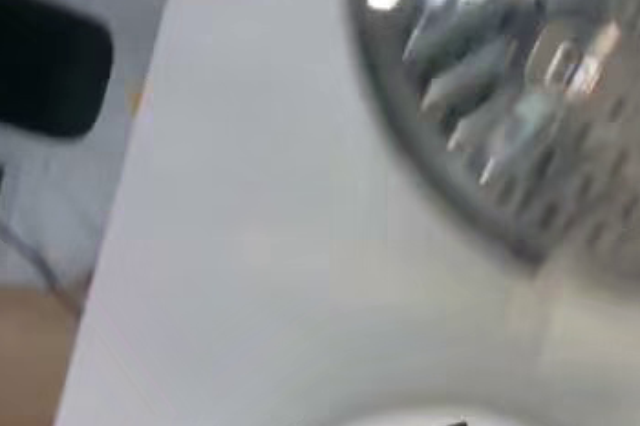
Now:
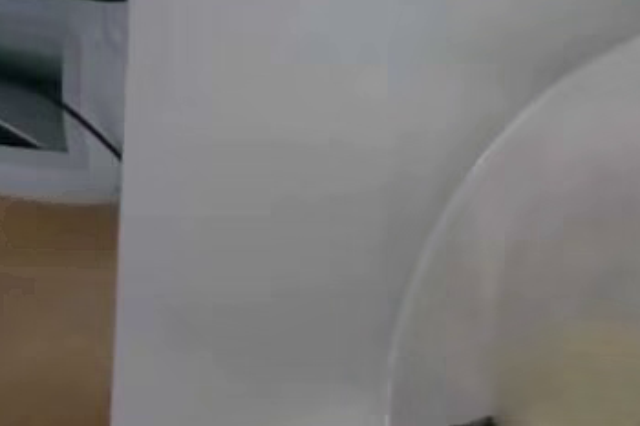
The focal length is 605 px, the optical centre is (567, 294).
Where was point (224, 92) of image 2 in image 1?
[119, 414]
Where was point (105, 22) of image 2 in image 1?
[47, 160]
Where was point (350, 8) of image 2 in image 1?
[204, 372]
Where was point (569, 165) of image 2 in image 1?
out of view
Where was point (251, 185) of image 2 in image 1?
out of view
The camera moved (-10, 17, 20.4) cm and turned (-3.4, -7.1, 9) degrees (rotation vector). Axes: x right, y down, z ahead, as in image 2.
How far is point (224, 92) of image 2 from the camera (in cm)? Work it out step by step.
Same point in image 1: (119, 414)
Lens distortion: too large to triangulate
Estimated depth ≈ 22.1 cm
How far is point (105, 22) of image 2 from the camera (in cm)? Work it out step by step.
Same point in image 1: (47, 160)
Lens distortion: too large to triangulate
Estimated depth ≈ 66.5 cm
